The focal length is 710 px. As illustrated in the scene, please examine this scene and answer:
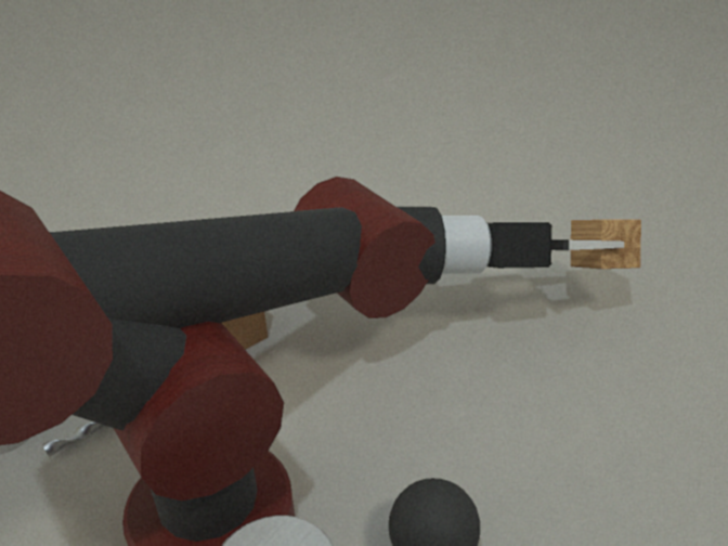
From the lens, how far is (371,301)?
616 millimetres

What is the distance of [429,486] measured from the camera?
50.2cm

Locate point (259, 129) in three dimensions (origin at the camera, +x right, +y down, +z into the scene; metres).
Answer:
(-0.172, -0.236, 1.172)

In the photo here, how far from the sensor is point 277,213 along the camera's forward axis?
54.6 centimetres

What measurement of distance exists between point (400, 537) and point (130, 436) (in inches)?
7.81

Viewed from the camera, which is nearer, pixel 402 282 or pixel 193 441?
pixel 193 441

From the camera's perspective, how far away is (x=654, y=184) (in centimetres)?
98.8

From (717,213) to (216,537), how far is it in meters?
0.751

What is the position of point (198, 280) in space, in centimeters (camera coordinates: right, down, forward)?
(-10.2, 0.4, 44.0)

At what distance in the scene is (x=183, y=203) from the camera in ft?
3.205

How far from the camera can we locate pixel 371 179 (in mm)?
1021

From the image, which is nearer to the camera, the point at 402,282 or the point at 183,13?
the point at 402,282

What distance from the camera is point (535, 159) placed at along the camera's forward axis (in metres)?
1.059

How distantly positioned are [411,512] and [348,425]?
6.22 inches

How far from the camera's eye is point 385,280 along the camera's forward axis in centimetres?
61.4

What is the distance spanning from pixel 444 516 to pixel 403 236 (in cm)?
23.1

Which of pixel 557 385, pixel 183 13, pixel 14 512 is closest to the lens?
pixel 14 512
